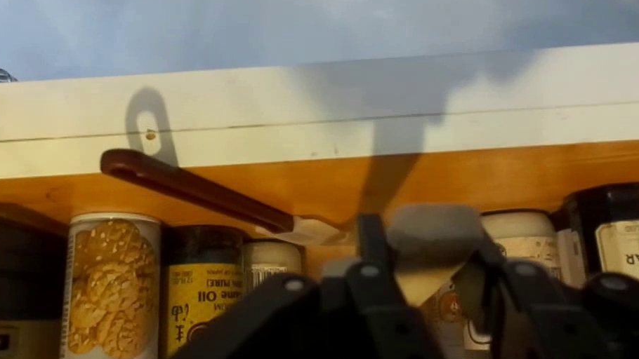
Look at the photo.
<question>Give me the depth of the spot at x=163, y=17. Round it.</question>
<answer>About 62 cm.</answer>
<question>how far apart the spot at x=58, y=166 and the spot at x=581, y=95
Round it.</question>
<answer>Approximately 25 cm.</answer>
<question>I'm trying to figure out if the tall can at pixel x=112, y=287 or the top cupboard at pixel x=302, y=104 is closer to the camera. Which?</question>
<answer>It's the top cupboard.</answer>
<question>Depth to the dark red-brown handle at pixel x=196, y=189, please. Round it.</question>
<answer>It's roughly 25 cm from the lens.</answer>
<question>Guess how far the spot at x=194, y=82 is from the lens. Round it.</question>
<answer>It's about 26 cm away.</answer>
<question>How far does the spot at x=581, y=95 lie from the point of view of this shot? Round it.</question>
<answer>Approximately 24 cm.</answer>
